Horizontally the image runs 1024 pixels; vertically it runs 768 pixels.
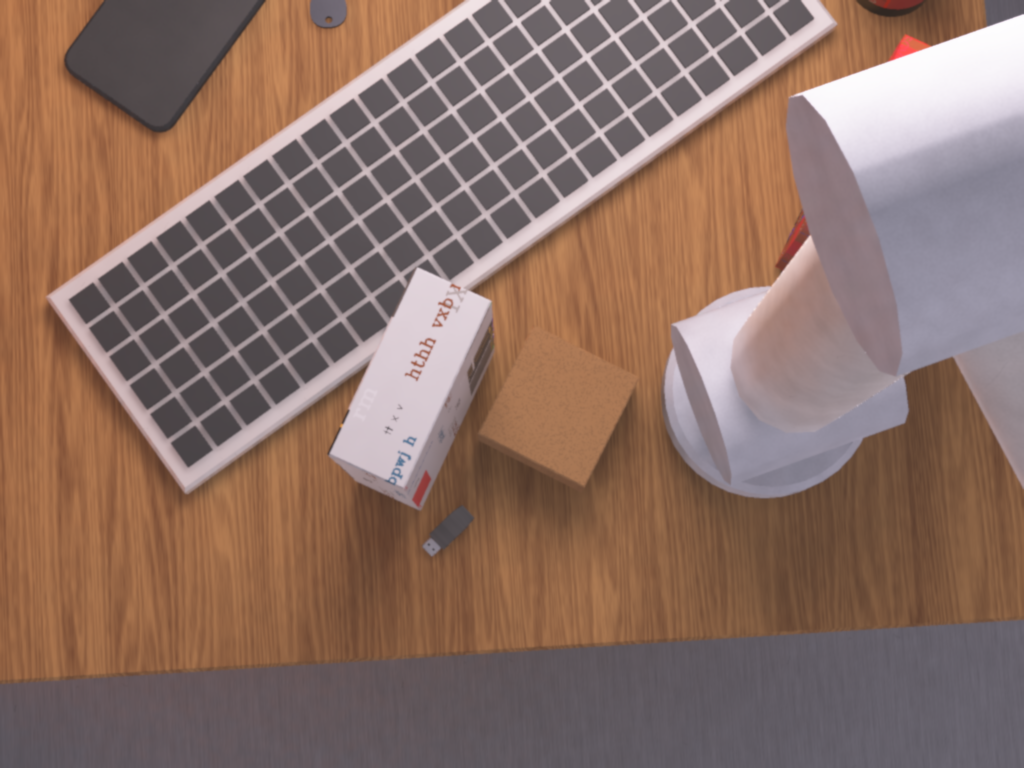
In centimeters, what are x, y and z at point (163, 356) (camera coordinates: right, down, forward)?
(-18.6, -1.5, 111.7)

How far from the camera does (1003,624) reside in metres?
2.014

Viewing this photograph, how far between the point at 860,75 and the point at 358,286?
0.577m

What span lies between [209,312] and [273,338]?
38mm

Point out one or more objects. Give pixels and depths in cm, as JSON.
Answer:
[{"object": "plug", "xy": [448, 530], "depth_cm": 111.5}]

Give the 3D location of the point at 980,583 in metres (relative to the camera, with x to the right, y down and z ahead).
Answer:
(0.250, 0.106, 1.117)

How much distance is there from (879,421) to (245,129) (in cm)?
38.5

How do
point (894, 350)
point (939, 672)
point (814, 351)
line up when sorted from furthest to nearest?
point (939, 672)
point (814, 351)
point (894, 350)

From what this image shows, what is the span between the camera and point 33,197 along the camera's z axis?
1141 mm

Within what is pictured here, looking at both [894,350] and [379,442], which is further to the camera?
[379,442]

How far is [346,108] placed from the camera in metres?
1.130

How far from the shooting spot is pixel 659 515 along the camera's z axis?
1.121 meters

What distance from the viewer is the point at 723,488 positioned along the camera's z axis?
3.659 feet

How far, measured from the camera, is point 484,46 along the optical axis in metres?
1.137

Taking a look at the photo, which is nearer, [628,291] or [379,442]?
[379,442]

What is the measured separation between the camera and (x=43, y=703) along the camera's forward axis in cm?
200.5

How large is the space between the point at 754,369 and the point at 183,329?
34.8 centimetres

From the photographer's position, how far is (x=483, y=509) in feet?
3.680
